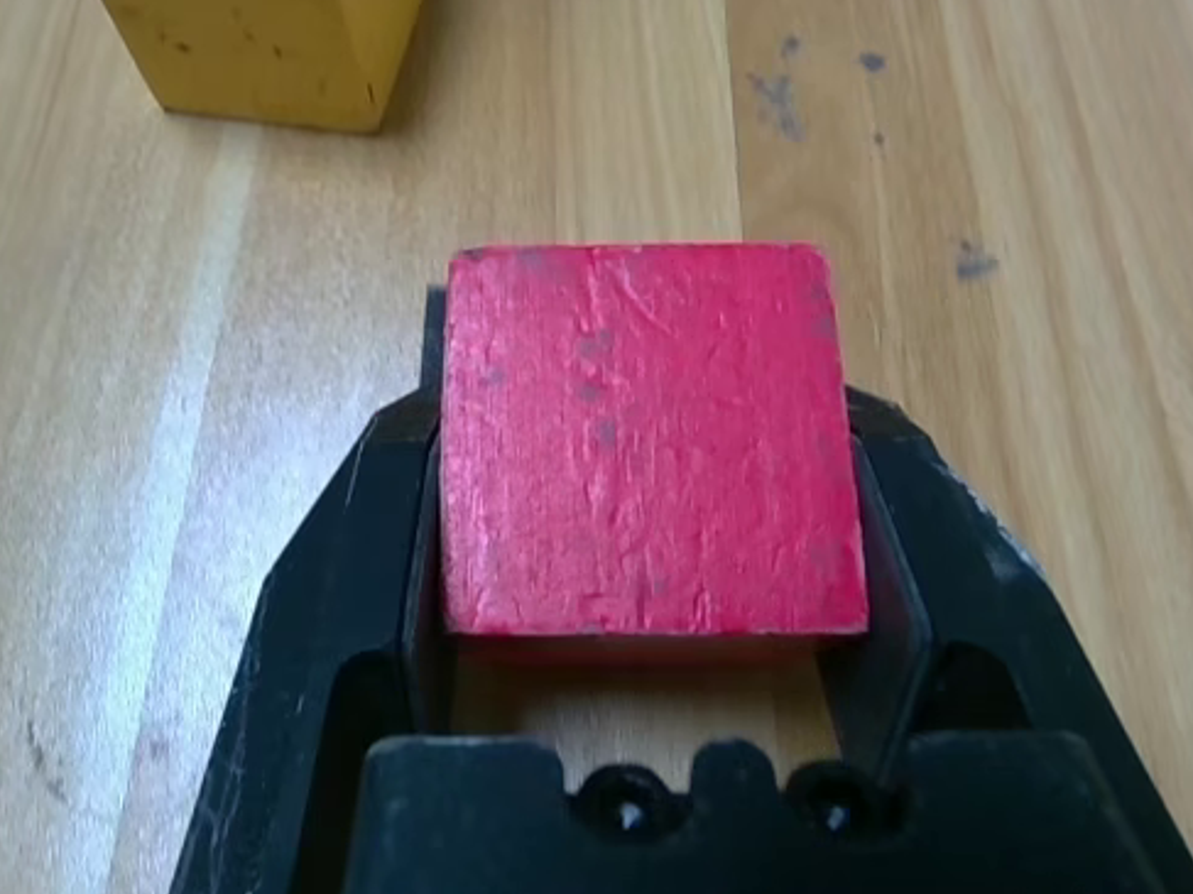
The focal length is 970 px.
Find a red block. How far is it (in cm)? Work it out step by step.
Location: (647, 451)
Endpoints: (441, 445), (848, 440)
Size in the image = √((848 − 441)² + (445 − 440)²) = 407 px
Actual size ≈ 4.1 cm
Distance from the camera = focal length × actual size ÷ size in the image = 970 × 4.1 ÷ 407 = 9.8 cm
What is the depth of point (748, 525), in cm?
9.5
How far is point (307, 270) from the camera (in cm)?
15.2
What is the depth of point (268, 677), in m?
0.080
